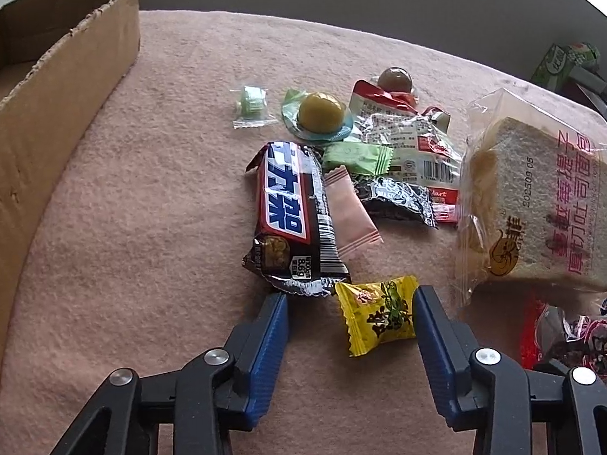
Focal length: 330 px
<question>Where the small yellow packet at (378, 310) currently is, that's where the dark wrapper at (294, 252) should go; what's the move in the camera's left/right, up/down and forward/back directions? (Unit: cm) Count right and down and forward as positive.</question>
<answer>[3.1, 2.1, -0.4]</answer>
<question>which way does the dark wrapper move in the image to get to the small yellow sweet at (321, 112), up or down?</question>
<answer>up</answer>
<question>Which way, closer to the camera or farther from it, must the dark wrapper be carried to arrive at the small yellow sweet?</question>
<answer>farther</answer>
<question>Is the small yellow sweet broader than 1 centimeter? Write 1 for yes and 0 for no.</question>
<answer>1</answer>
